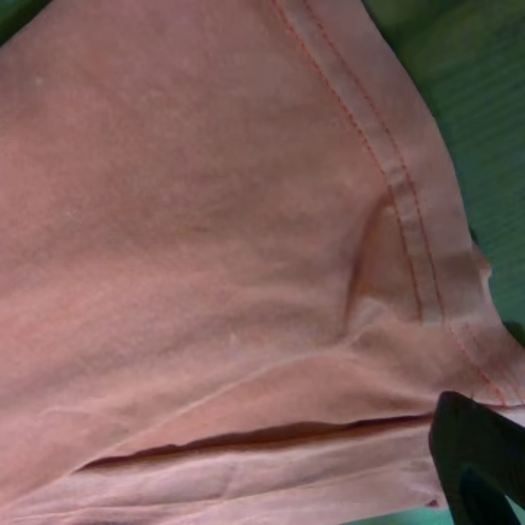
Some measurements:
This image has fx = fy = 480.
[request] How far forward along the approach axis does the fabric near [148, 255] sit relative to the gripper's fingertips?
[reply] 7.7 cm
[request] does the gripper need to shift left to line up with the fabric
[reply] yes
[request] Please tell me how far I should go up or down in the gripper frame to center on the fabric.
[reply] up by 0.5 cm
